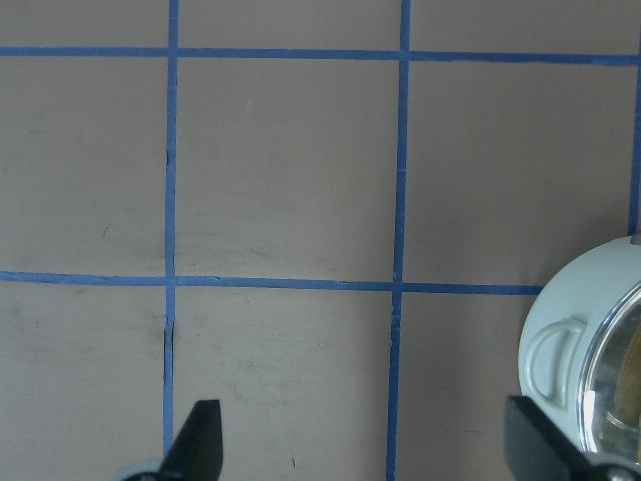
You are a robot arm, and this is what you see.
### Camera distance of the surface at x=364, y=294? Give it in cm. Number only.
48.6

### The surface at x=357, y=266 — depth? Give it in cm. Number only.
48.5

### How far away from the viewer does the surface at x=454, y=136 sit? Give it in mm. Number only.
478

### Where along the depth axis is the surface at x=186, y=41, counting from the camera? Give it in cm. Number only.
48.2

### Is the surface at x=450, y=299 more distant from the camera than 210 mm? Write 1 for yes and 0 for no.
1

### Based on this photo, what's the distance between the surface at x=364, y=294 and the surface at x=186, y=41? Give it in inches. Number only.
12.7

